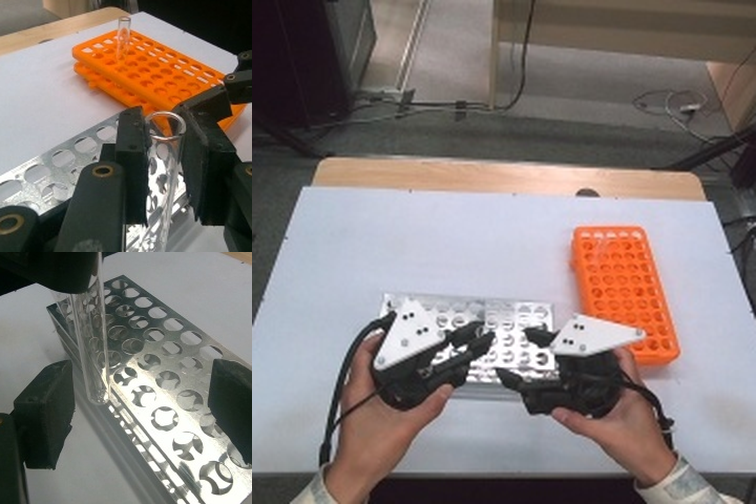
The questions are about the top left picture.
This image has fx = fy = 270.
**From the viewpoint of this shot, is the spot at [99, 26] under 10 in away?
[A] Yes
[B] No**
[B] No

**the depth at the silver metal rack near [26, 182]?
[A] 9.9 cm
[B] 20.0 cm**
[B] 20.0 cm

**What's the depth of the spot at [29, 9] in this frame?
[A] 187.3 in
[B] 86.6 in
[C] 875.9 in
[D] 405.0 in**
[B] 86.6 in

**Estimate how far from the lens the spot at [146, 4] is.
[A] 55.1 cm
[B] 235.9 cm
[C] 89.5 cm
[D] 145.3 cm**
[D] 145.3 cm

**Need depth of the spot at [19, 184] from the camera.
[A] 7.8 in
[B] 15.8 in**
[A] 7.8 in

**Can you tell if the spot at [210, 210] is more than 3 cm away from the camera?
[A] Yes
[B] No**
[A] Yes

